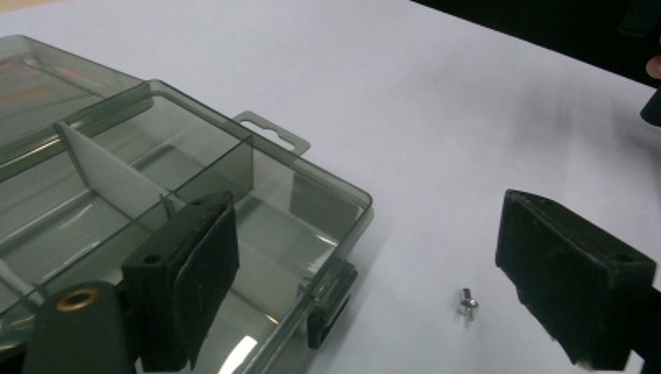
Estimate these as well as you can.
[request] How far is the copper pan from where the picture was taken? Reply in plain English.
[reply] I can't tell, because I don't see any copper pan.
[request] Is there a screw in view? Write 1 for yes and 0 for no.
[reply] 1
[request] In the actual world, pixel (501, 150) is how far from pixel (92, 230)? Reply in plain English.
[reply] Measured point to point, pixel (501, 150) and pixel (92, 230) are 0.254 m apart.
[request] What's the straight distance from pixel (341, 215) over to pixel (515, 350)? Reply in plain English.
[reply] The estimated distance from pixel (515, 350) to pixel (341, 215) is 0.098 m.
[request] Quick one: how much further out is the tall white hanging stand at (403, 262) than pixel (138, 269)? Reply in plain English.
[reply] I don't see a tall white hanging stand.
